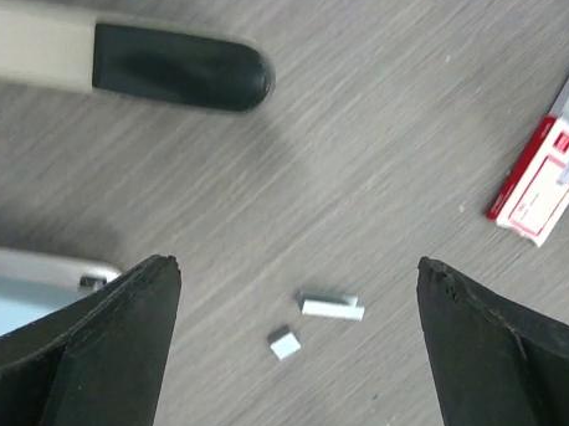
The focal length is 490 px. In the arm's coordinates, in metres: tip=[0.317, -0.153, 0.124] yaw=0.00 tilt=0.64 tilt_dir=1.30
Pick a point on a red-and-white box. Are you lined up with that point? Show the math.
Red-and-white box: at (560, 153)
Spot straight below the gripper: (255, 186)
Offset right in the image ≈ 0.172 m
Offset up in the image ≈ 0.015 m
Image right, in the arm's axes = (cos(yaw), sin(yaw)) = (cos(0.00), sin(0.00)) = (1.000, 0.000)
Image up, in the arm's axes = (-sin(yaw), cos(yaw)) = (0.000, 1.000)
Move = offset right * image right + offset up * image up = 0.172 * (1.000, 0.000) + 0.015 * (0.000, 1.000) = (0.172, 0.015) m
Target = tip + move = (0.317, -0.153) + (0.172, 0.015) = (0.489, -0.138) m
Distance to move = sqrt(0.172^2 + 0.015^2) = 0.173 m
Lined up (within 0.02 m)? 0.173 >= 0.02, so no
